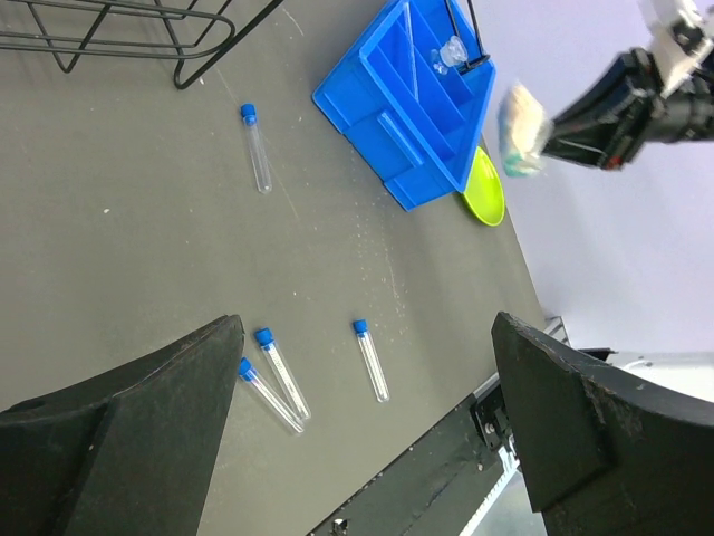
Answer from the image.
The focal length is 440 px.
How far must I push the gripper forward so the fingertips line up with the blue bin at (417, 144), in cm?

33.8 cm

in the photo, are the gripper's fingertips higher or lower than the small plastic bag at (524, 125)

lower

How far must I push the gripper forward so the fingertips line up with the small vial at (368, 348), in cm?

14.8 cm

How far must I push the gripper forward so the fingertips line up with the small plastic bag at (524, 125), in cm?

31.2 cm

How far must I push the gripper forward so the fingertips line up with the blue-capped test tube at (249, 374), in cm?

7.5 cm

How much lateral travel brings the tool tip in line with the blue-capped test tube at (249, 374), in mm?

left: 91 mm

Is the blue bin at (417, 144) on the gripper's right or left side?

right

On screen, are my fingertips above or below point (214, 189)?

below

